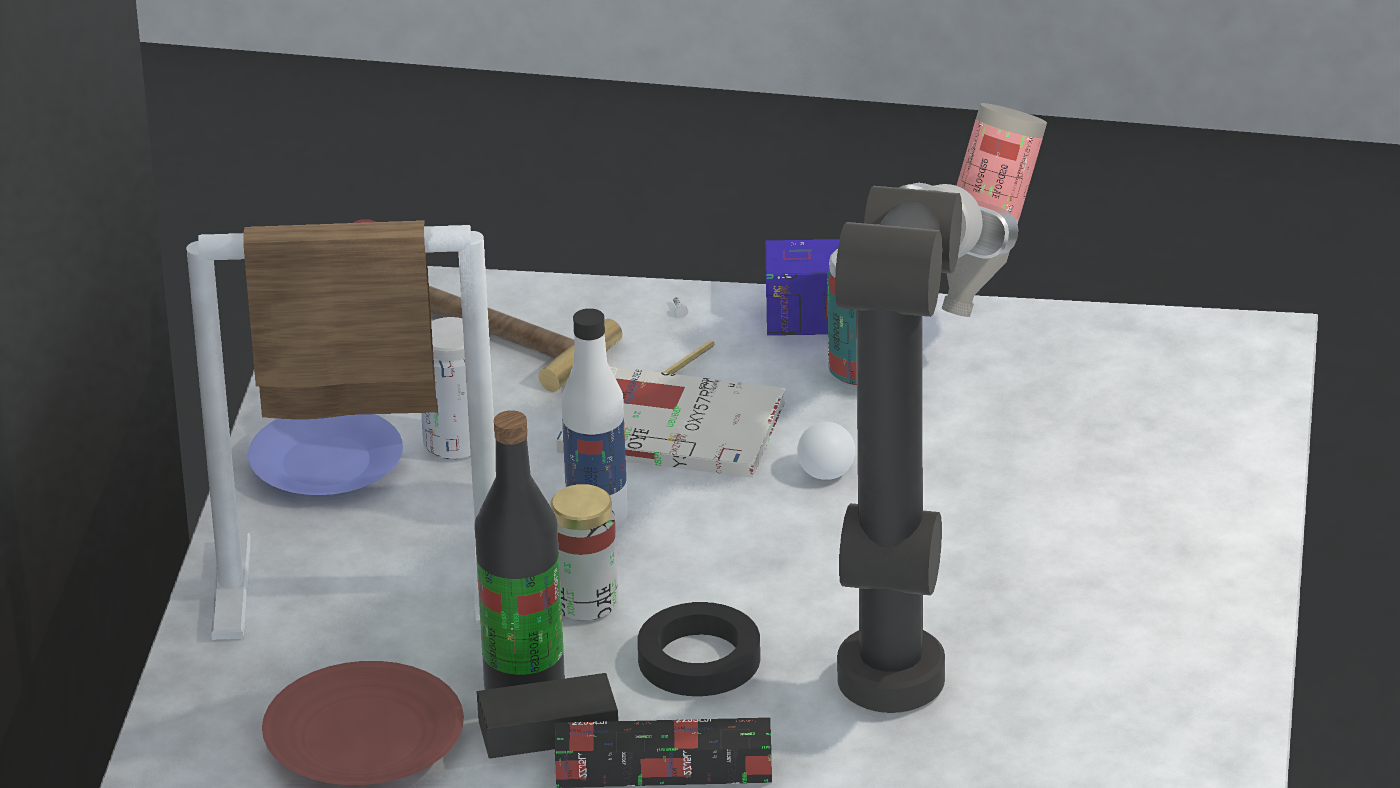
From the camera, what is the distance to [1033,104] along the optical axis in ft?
24.401

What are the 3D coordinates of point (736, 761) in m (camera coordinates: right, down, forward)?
(0.033, 0.334, 4.654)

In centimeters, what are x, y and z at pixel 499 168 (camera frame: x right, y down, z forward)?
(-28.8, -32.4, 735.9)

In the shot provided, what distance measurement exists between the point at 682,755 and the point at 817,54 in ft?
9.635

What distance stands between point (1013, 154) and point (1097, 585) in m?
0.462

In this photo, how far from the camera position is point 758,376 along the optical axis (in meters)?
5.215

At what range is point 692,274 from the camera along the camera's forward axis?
7115 mm

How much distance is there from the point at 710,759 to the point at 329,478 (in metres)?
0.620

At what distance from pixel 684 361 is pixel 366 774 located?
732 millimetres

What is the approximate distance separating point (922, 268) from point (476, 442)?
1.829 feet

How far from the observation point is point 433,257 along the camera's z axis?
23.516ft

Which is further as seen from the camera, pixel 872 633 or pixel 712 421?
pixel 712 421

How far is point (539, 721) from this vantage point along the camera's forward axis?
469.5 cm

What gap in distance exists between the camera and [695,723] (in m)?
4.677

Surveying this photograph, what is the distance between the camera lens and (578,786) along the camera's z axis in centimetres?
466.8

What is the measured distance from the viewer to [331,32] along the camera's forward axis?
24.954 ft

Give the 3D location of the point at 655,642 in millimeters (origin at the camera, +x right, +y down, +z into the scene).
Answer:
(-42, 234, 4808)

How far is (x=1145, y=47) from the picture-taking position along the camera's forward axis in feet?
24.104

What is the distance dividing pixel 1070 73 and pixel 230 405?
136.4 centimetres

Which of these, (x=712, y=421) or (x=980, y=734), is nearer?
(x=980, y=734)
